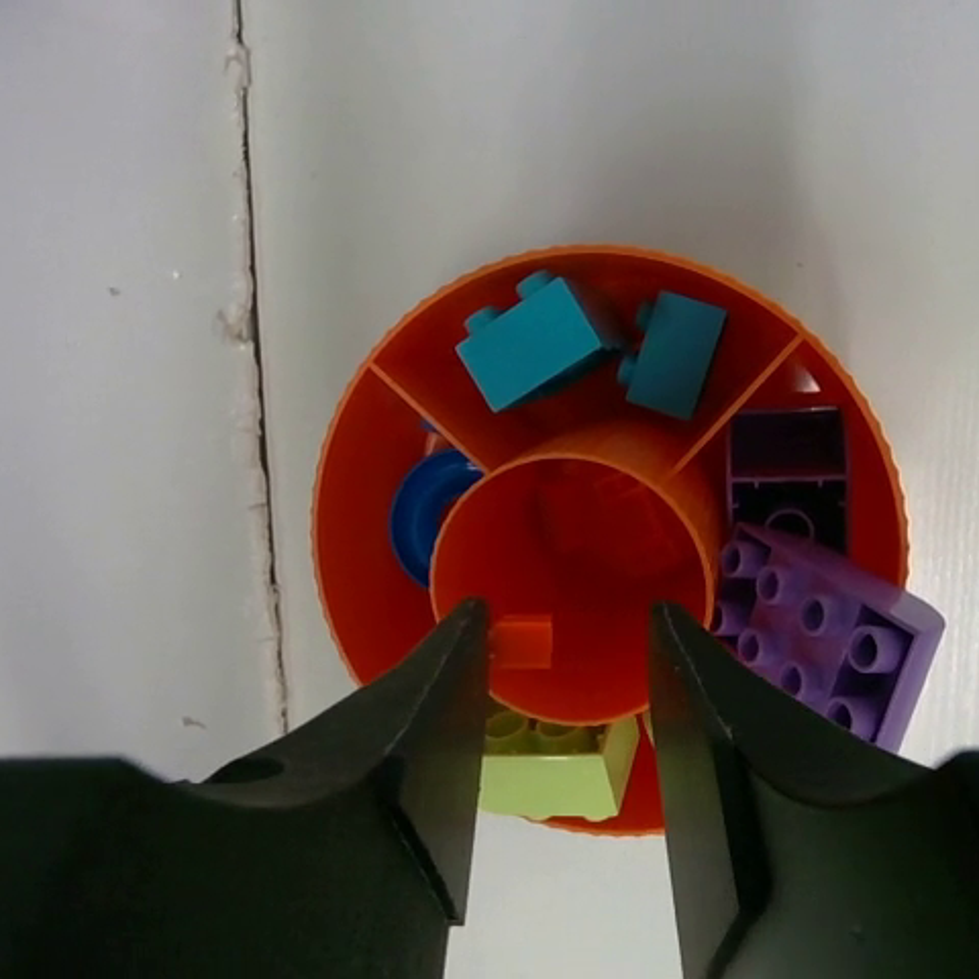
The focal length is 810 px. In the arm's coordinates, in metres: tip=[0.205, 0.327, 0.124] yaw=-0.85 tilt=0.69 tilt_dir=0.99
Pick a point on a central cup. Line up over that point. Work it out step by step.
Central cup: pixel (578, 510)
Spot straight below the gripper: (638, 509)
Error right in the image ≈ -0.019 m
Error up in the image ≈ -0.002 m
Image right, in the arm's axes = (cos(yaw), sin(yaw)) = (cos(-0.85), sin(-0.85)) = (0.660, -0.751)
Image up, in the arm's axes = (-sin(yaw), cos(yaw)) = (0.751, 0.660)
Move = error right × image right + error up × image up = -0.019 × (0.660, -0.751) + (-0.002) × (0.751, 0.660) = (-0.014, 0.013) m
New position = tip + move = (0.205, 0.327) + (-0.014, 0.013) = (0.191, 0.340) m
Length of the move = √((-0.014)² + 0.013²) = 0.019 m
Already lined up (within 0.02 m)? 0.019 < 0.02, so yes
